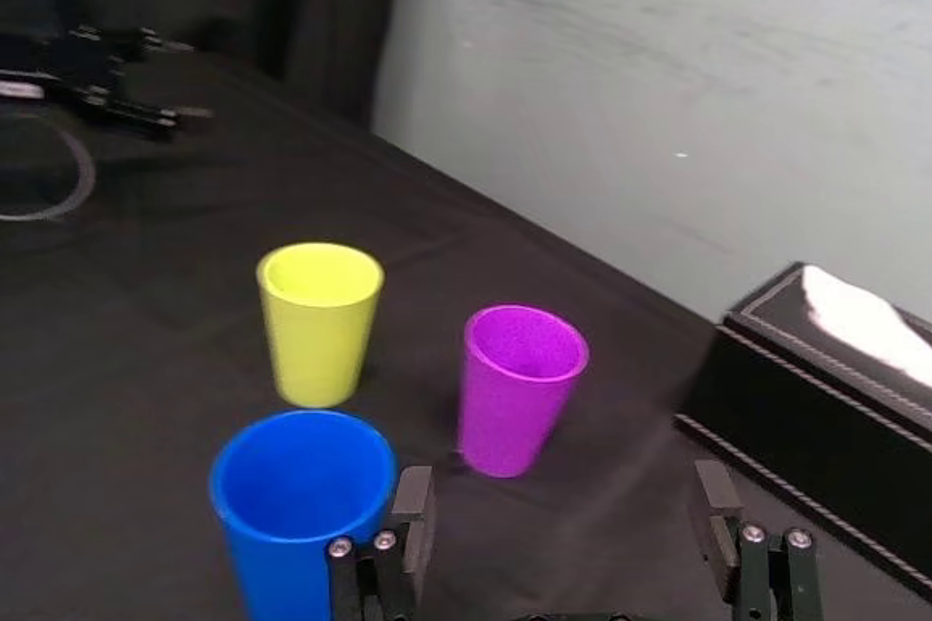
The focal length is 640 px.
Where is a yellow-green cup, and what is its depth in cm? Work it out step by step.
Location: (320, 321)
Edges: (265, 325), (371, 325)
Size in pixels = 371 - 265 = 106 px
Real size ≈ 5.7 cm
Depth = focal length · real size / size in pixels = 640 · 5.7 / 106 = 34.4 cm
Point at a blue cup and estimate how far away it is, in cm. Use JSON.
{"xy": [303, 518], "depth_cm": 29.0}
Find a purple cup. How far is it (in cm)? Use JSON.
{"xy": [523, 389], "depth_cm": 31.3}
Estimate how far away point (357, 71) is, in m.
0.97
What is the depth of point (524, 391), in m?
0.31
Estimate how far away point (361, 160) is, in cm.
69.7
